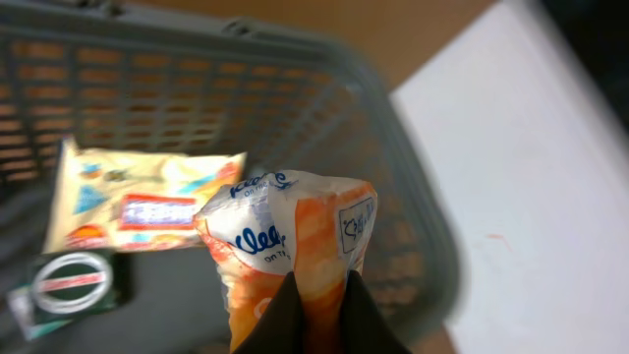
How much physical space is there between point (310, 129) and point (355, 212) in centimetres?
35.4

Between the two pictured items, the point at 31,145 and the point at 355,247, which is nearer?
the point at 355,247

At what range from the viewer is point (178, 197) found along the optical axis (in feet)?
1.28

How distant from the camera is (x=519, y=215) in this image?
1.743 feet

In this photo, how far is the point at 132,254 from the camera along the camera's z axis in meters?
0.39

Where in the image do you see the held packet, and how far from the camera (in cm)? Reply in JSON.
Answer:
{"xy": [294, 245], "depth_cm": 7.7}

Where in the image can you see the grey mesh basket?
(147, 98)

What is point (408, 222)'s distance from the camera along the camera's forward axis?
1.112 feet

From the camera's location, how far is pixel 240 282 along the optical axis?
11.1cm

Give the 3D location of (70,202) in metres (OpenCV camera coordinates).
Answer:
(-0.253, 0.025, 0.323)

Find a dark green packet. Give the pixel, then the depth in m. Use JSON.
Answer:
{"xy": [68, 289], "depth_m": 0.303}

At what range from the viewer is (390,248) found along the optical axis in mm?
357

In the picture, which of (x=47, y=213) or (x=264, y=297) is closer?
(x=264, y=297)

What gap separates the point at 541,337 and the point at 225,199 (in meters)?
0.62

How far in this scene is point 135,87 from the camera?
0.938 feet

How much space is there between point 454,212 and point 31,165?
64.4 centimetres

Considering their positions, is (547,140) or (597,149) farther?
(547,140)

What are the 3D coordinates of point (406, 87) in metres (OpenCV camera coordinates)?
(0.198, -0.200, 0.703)

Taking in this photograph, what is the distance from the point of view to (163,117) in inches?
13.21

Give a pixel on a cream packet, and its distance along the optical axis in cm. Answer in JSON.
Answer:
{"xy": [138, 201], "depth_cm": 36.7}

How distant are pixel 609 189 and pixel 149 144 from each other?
603 millimetres
